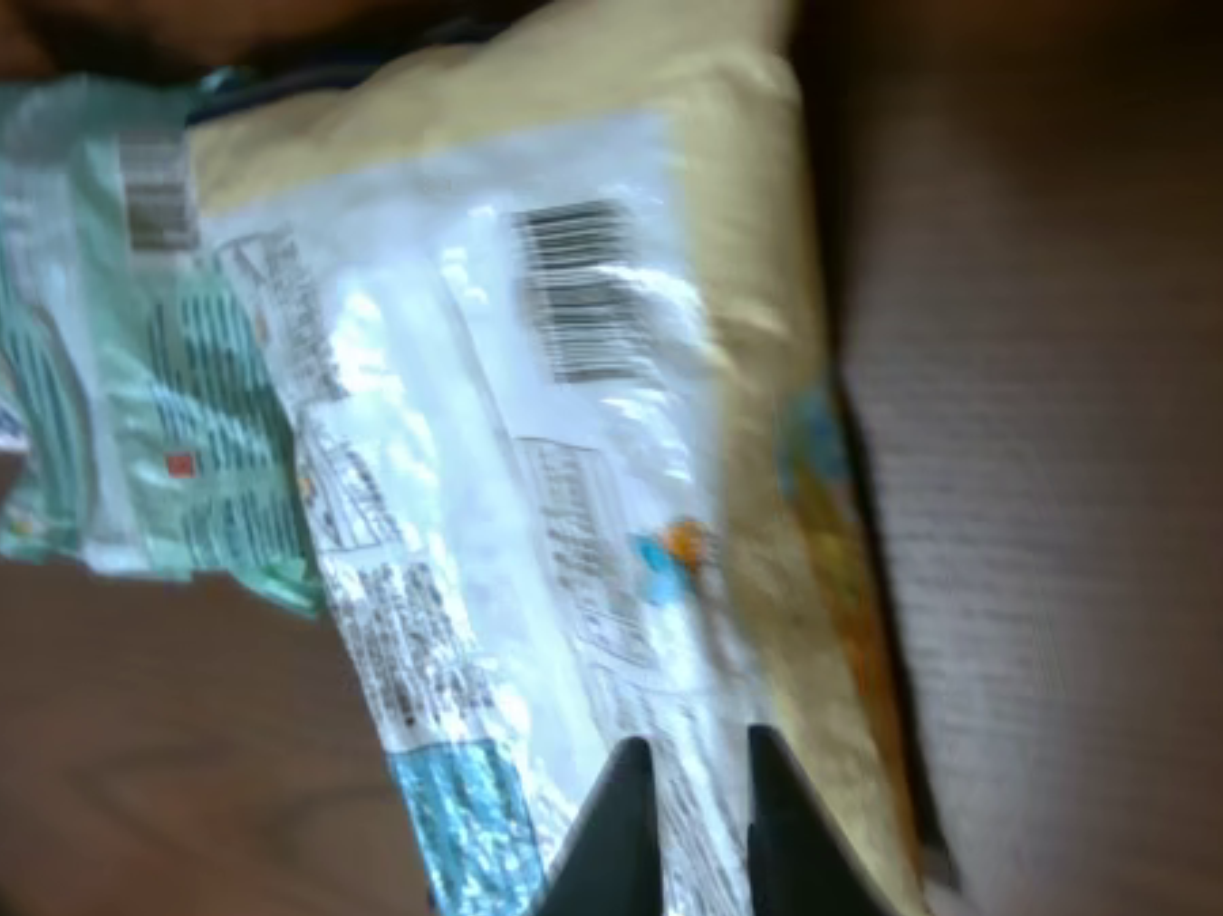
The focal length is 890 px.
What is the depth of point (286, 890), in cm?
31.9
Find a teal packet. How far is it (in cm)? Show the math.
Position in the image: (36, 172)
Opposite edges: (22, 84), (157, 577)
Span in the image = √((157 - 22)² + (577 - 84)²) = 511 px
Actual span ≈ 10.4 cm
Depth = focal length · actual span / span in the image = 890 · 10.4 / 511 = 18.1 cm
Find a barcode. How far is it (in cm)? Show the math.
Position in the image: (572, 235)
Opposite edges: (569, 207), (600, 378)
Span in the image = √((600 - 569)² + (378 - 207)²) = 174 px
Actual span ≈ 2.6 cm
Depth = focal length · actual span / span in the image = 890 · 2.6 / 174 = 13.3 cm
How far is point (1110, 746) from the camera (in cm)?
17.9
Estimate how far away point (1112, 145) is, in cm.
13.6
